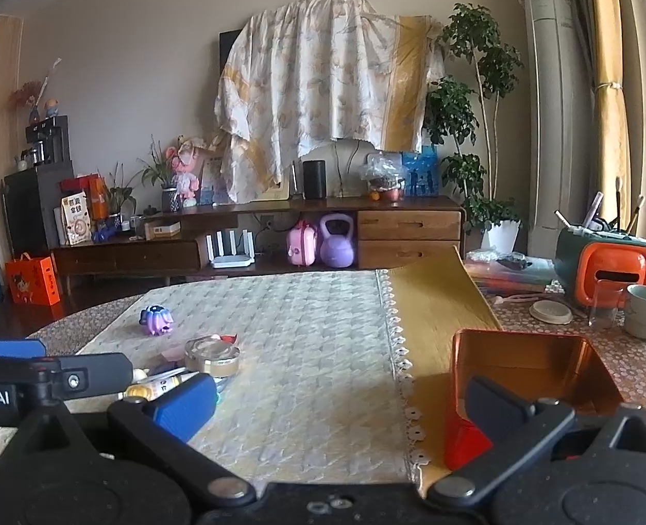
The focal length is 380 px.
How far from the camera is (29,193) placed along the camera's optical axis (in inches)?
80.05

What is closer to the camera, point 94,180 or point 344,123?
point 344,123

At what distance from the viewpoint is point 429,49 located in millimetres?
1779

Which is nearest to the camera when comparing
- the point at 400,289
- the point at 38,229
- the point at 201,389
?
the point at 201,389

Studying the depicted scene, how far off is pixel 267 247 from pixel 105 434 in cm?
219.3

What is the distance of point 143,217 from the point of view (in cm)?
206.5

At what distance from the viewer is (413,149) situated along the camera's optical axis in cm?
185.6

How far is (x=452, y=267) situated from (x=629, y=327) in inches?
15.06

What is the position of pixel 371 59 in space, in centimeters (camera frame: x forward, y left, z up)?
(182.6, -24.3, 108.2)

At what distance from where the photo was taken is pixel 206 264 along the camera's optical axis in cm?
206.9

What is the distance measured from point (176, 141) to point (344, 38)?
1.151 m

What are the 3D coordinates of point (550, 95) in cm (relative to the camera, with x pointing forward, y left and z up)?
(149.4, -108.1, 83.2)

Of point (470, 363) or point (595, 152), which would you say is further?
point (595, 152)

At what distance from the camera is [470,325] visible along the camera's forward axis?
0.598 meters

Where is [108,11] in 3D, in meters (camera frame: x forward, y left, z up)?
(1.937, 1.507, 1.770)

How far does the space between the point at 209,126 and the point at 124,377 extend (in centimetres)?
220.9

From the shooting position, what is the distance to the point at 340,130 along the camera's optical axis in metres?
1.931

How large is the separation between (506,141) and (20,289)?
3.195 metres

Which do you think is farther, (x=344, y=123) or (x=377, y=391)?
(x=344, y=123)

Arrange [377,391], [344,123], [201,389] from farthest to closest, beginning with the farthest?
1. [344,123]
2. [377,391]
3. [201,389]

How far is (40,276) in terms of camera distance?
79.06 inches

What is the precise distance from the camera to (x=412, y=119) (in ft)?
6.063

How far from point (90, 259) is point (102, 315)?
1712 millimetres
